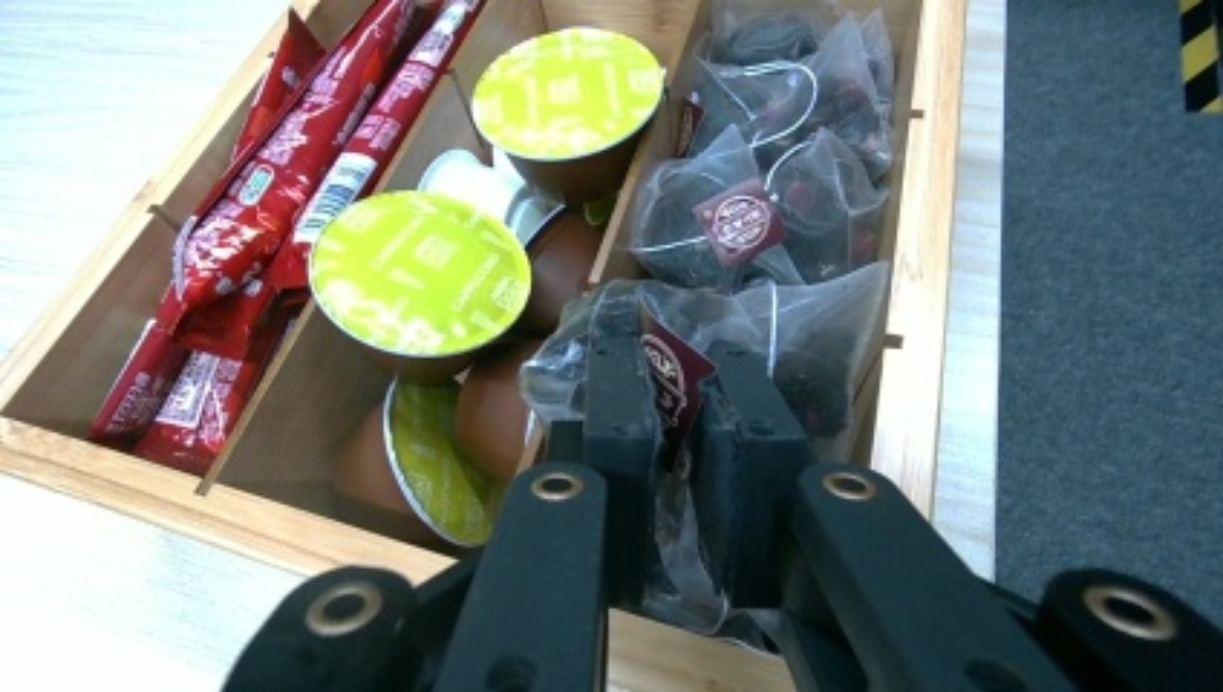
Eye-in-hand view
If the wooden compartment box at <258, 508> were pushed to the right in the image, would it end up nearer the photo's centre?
Yes
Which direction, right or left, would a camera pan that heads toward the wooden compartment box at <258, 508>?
Left
